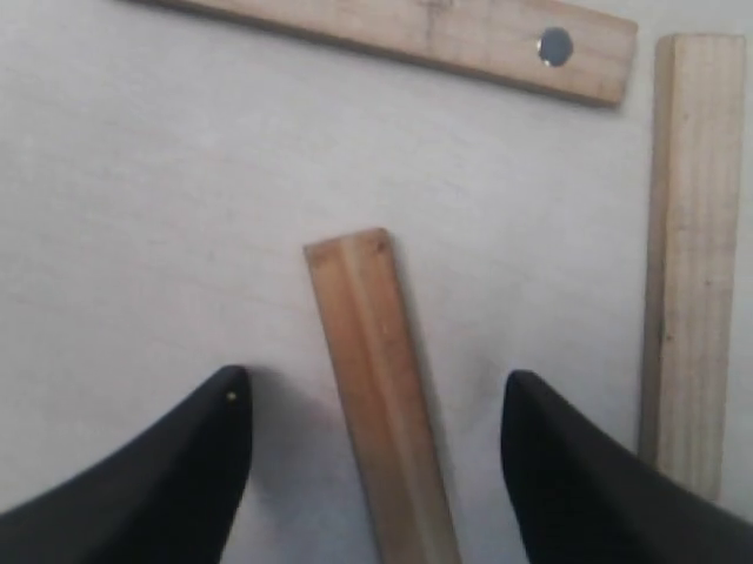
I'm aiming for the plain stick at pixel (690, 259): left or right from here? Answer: right
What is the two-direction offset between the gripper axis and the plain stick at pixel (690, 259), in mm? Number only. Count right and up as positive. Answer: 72, 23
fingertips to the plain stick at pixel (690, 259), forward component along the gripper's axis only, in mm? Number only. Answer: 28
